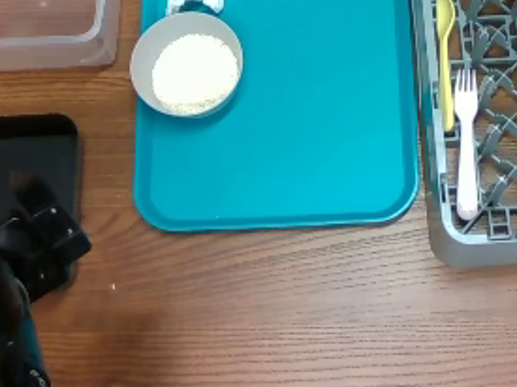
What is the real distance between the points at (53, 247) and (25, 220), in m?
0.045
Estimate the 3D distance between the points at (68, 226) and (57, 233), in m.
0.009
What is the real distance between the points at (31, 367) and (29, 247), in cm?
10.5
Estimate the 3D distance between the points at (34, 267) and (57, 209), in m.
0.040
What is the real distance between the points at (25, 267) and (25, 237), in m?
0.023
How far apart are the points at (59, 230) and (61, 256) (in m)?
0.022
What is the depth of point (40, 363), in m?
0.486
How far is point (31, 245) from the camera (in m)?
0.559
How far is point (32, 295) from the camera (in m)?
0.575
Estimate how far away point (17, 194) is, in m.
0.569
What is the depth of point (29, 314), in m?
0.523
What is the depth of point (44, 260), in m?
0.568
